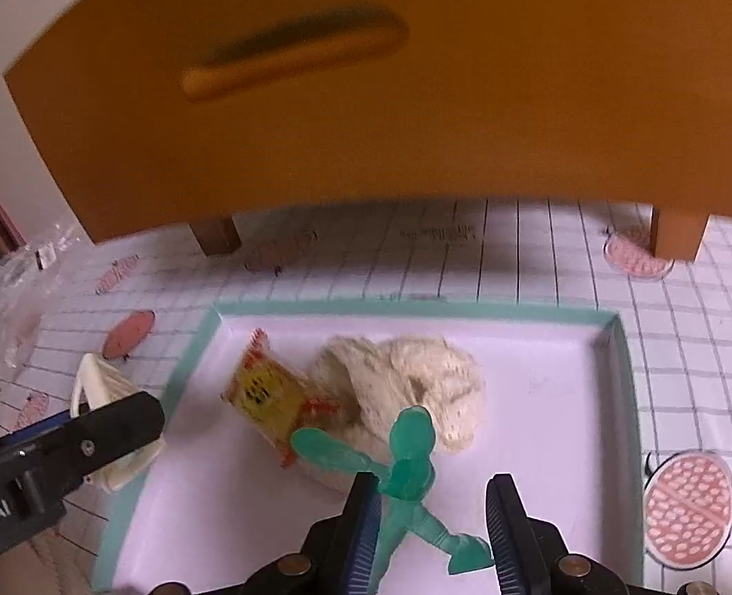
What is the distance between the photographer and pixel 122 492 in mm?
224

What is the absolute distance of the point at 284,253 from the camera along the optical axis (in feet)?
1.309

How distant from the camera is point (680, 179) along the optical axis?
0.130 m

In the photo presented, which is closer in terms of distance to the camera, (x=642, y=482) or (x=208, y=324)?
(x=642, y=482)

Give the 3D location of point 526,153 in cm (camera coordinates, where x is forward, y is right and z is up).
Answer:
(14.9, 5.9, 5.7)

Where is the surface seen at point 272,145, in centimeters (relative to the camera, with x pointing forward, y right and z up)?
(17.7, -4.2, 6.7)

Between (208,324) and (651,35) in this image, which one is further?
(208,324)

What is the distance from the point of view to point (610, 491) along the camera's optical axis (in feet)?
0.570

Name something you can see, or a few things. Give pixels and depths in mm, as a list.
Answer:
- snack packet (264, 393): 231 mm
- tray (618, 369): 209 mm

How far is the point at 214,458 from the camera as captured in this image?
0.823 feet

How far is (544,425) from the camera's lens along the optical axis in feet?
0.695

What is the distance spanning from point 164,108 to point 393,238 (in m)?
0.236

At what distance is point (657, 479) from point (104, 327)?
0.510 metres

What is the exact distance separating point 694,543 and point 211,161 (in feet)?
1.004

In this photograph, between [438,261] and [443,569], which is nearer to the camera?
[443,569]

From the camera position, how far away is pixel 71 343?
41.4cm

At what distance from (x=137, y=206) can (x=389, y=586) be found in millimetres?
248

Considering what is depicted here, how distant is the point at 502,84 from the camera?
133 mm
